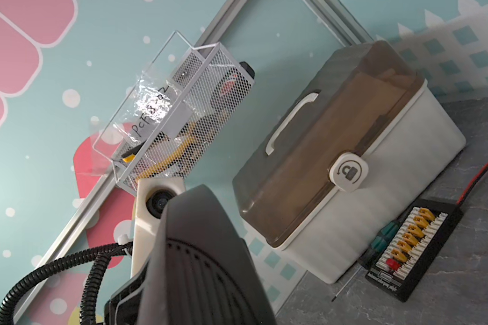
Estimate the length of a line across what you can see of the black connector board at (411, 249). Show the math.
True span ~ 14.3 cm
Opposite edges: (385, 289), (443, 202)
Span in the image = sqrt((443 - 385)**2 + (289 - 202)**2) = 105 px
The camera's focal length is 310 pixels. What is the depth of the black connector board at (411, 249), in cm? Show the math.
Depth = focal length * true span / span in the image = 310 * 14.3 / 105 = 42.2 cm
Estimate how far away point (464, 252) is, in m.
0.40
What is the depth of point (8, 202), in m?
0.59
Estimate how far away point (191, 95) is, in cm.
46.9
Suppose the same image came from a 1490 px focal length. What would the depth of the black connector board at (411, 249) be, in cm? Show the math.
Depth = focal length * true span / span in the image = 1490 * 14.3 / 105 = 202.9 cm
